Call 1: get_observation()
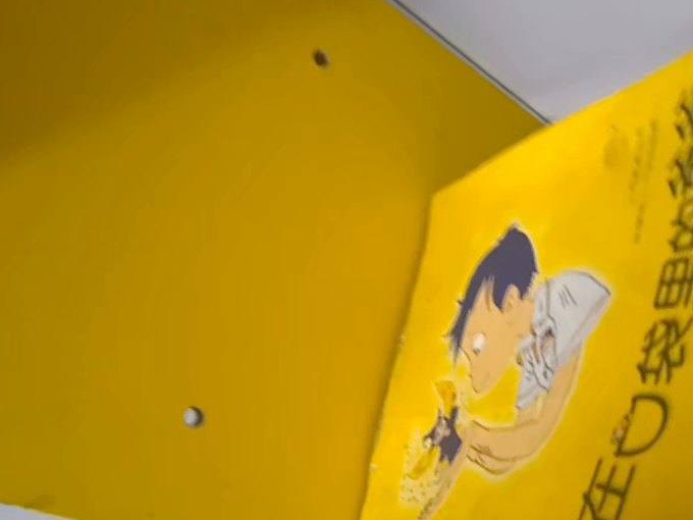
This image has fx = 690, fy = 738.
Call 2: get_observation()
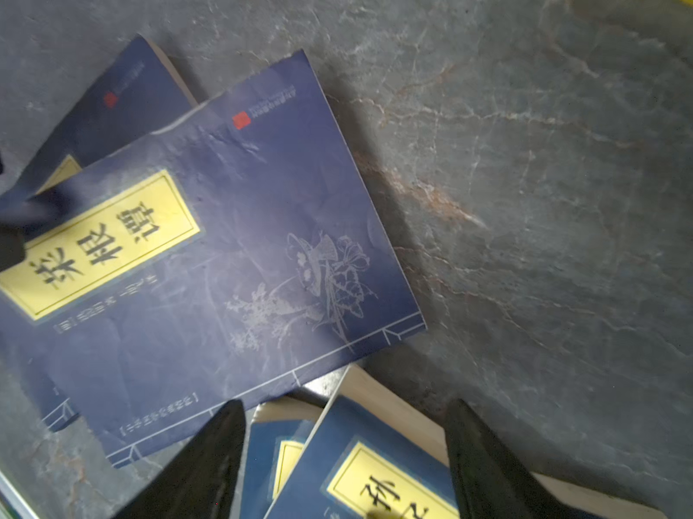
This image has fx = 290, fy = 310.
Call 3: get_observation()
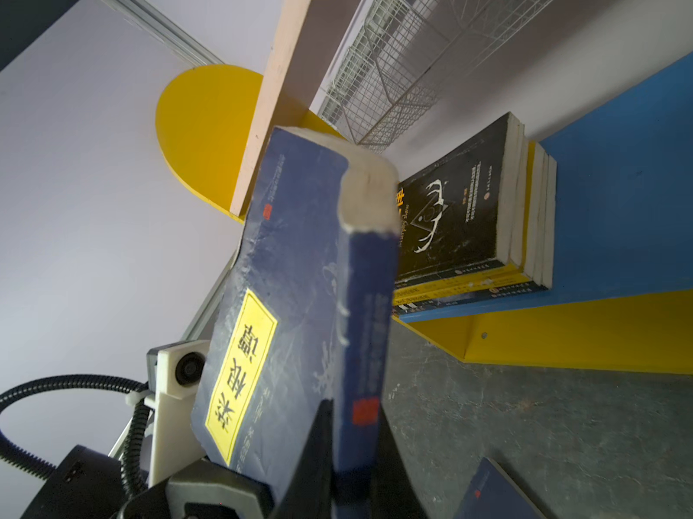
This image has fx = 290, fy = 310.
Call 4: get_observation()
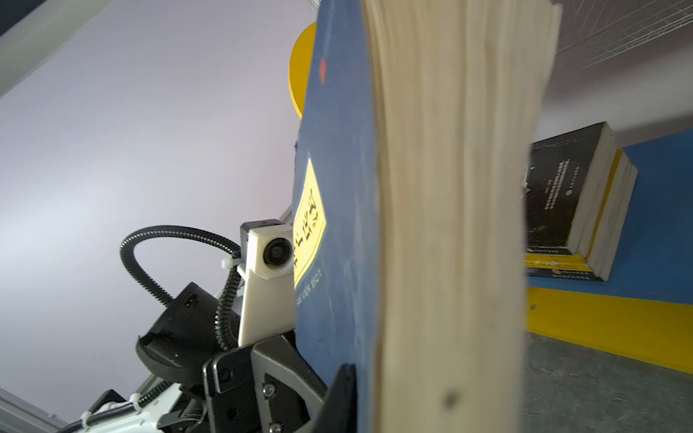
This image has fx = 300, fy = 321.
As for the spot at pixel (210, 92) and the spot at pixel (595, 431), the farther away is the spot at pixel (210, 92).
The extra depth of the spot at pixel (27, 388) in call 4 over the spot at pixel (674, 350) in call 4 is 35cm.
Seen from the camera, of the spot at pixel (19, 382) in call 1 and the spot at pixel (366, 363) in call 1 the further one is the spot at pixel (366, 363) in call 1.
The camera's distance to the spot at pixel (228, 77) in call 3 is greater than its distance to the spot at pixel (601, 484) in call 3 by 12cm.
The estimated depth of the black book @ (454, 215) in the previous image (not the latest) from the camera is 29cm.
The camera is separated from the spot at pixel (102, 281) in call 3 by 59cm.
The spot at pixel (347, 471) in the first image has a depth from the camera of 25cm.
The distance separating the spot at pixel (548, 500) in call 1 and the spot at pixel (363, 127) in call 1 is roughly 19cm.
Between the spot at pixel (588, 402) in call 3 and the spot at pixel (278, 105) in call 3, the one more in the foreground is the spot at pixel (278, 105) in call 3.
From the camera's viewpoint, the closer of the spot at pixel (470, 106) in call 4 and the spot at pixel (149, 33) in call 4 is the spot at pixel (470, 106) in call 4.
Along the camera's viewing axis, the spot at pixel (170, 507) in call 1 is 23cm out.
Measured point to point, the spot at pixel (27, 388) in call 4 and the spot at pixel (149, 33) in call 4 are 71cm apart.
